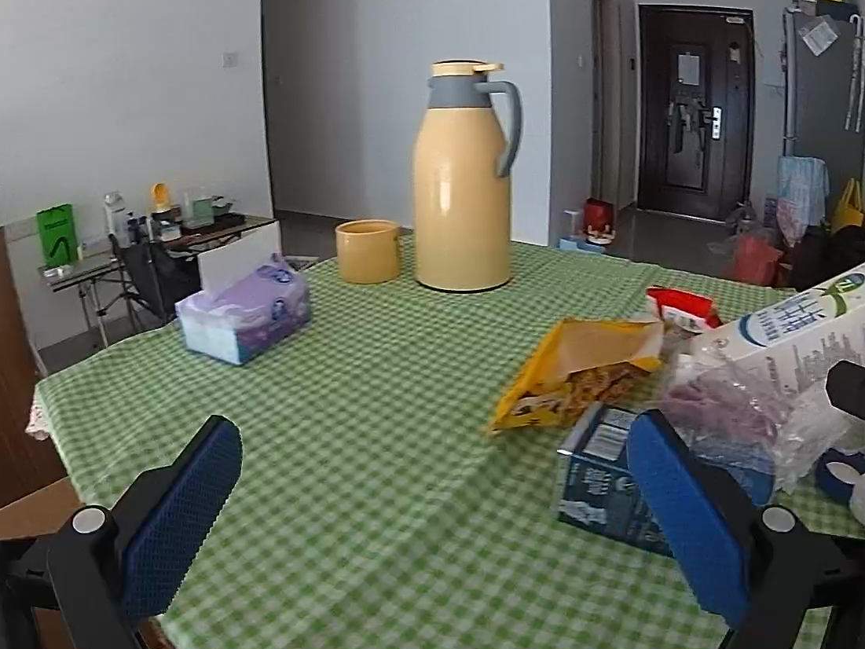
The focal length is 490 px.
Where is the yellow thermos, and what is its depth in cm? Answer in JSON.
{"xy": [462, 178], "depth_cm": 61.1}
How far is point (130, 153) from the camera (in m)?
2.060
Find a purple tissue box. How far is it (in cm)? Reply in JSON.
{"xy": [246, 312], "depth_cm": 47.7}
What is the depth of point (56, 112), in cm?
166.8
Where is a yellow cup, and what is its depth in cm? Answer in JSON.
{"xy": [368, 249], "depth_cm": 69.0}
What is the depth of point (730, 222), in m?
3.873
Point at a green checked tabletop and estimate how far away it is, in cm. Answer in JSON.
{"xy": [360, 463], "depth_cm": 34.1}
